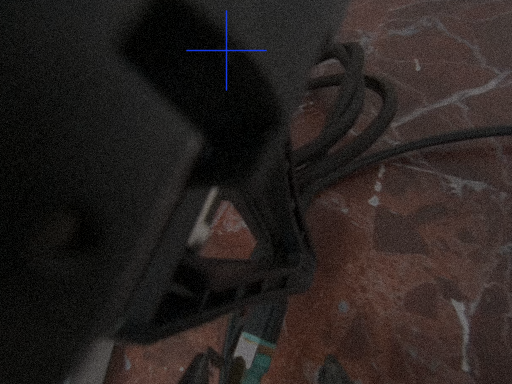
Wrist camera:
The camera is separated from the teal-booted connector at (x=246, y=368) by 9 centimeters.
